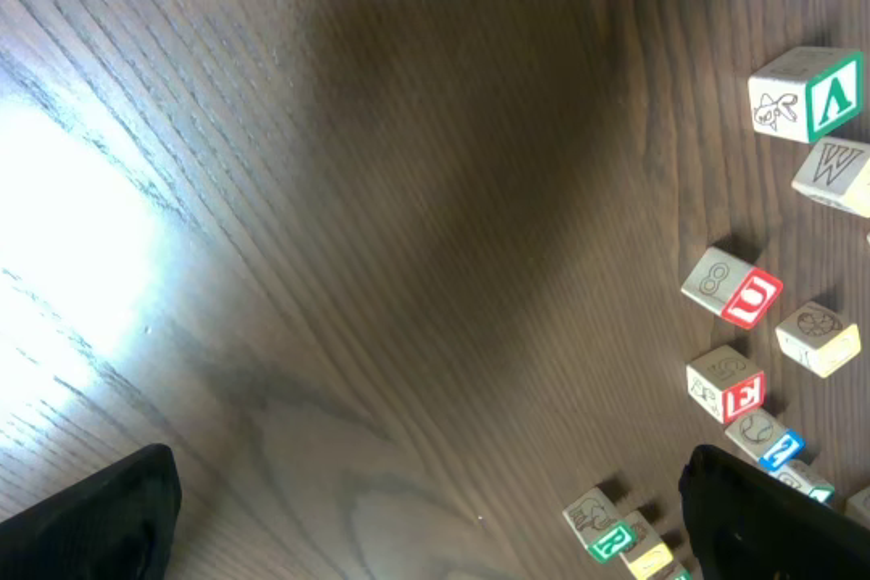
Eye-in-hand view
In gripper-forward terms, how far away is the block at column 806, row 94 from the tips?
17.1 centimetres
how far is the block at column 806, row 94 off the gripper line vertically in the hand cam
up: 5.0 centimetres
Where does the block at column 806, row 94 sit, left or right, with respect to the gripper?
right
